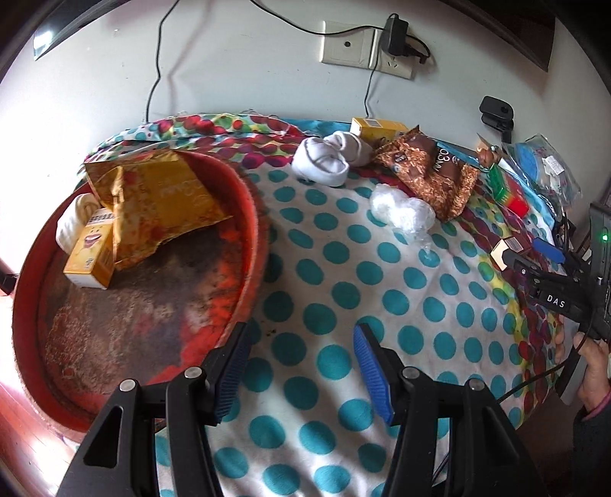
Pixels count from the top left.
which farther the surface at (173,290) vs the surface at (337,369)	The surface at (173,290).
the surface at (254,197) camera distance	19 centimetres.
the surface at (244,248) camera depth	20 centimetres.
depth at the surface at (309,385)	14 centimetres.
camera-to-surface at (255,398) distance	14 centimetres.
